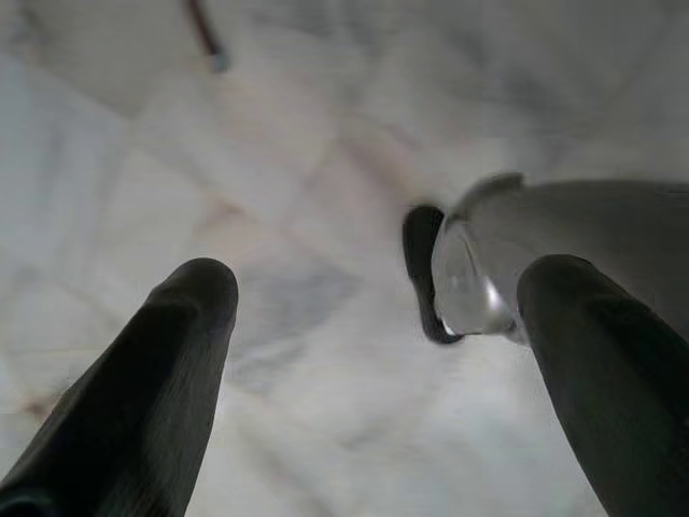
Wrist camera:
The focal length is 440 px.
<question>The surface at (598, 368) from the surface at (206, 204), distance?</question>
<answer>61.3 cm</answer>
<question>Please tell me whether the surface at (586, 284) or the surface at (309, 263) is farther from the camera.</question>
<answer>The surface at (309, 263)</answer>
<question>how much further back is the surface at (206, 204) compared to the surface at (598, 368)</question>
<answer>55.5 cm</answer>
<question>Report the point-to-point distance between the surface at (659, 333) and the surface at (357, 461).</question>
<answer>64.7 cm</answer>
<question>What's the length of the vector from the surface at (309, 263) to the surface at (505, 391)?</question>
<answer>33.0 cm</answer>
